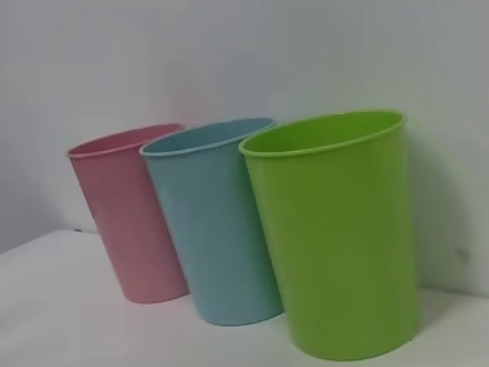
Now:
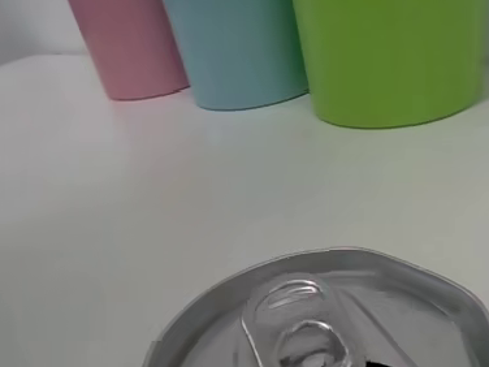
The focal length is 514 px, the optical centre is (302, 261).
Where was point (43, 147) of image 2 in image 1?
[73, 355]
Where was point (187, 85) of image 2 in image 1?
[188, 292]
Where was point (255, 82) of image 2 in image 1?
[244, 306]
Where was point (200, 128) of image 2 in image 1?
[201, 344]
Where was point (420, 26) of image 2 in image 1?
[363, 295]
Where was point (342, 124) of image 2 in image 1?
[311, 353]
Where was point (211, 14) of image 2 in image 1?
[210, 261]
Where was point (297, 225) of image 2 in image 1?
out of view
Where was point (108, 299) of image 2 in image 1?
out of view
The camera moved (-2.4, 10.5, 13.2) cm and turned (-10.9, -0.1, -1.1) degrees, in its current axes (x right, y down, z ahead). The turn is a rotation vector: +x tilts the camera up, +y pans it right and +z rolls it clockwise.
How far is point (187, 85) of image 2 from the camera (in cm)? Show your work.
In image 1: (188, 292)
Lens distortion: small
Without the rotation = (188, 292) rotated by (10.9, 0.1, 1.1) degrees = (189, 192)
Disparity in y = 192 − 85 = 107 px
Pixels from centre = 192 − 261 = -69 px
Depth = (focal length × move down − pixels from centre × move ahead) ÷ disparity = (514 × 10.5 − (-69) × 13.2) ÷ 107 = (5397 − (-910.8)) ÷ 107 = 6307.8 ÷ 107 = 59.0 cm
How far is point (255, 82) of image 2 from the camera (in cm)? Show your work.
In image 1: (244, 306)
Lens distortion: small
Without the rotation = (244, 306) rotated by (10.9, 0.1, 1.1) degrees = (245, 207)
Disparity in y = 207 − 82 = 125 px
Pixels from centre = 207 − 261 = -54 px
Depth = (focal length × move down − pixels from centre × move ahead) ÷ disparity = (514 × 10.5 − (-54) × 13.2) ÷ 125 = (5397 − (-712.8)) ÷ 125 = 6109.8 ÷ 125 = 48.9 cm
